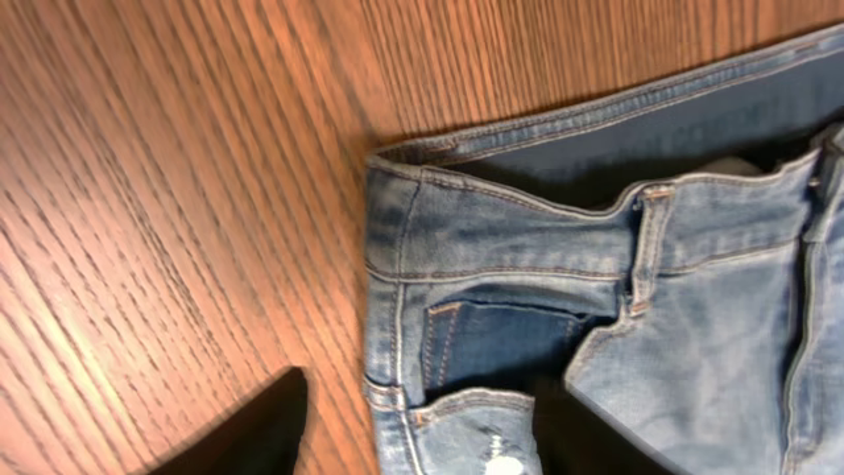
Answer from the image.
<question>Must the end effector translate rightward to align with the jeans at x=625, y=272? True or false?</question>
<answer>true</answer>
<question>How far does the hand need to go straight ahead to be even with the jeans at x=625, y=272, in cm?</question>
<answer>About 8.0 cm along the axis.</answer>
